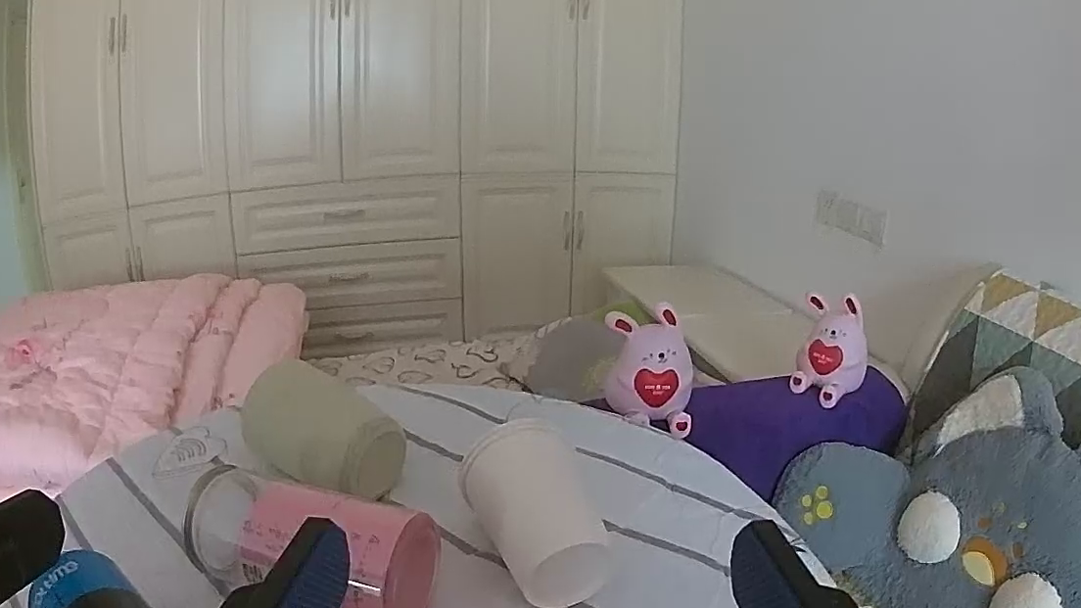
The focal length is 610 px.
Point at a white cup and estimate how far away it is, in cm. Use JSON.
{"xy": [524, 489], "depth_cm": 32.1}
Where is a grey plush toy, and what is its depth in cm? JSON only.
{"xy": [1018, 550], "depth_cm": 50.1}
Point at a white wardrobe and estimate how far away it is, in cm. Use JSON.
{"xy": [354, 3], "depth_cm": 163.9}
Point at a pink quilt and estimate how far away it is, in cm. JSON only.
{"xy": [61, 378], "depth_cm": 89.6}
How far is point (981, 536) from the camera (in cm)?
55.2
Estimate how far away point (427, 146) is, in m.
1.899
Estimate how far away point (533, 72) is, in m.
1.874
